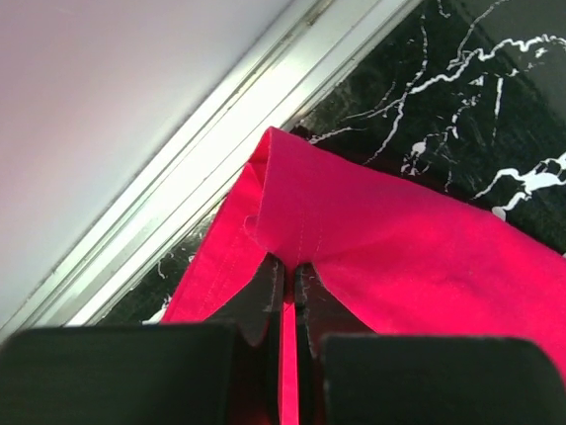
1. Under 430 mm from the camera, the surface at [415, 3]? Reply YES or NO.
YES.
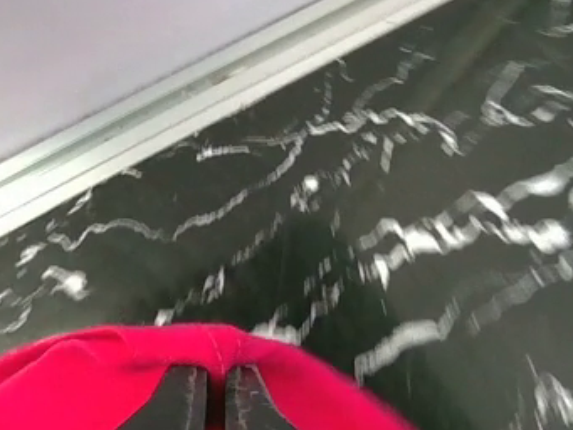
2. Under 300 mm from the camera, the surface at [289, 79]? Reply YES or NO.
NO.
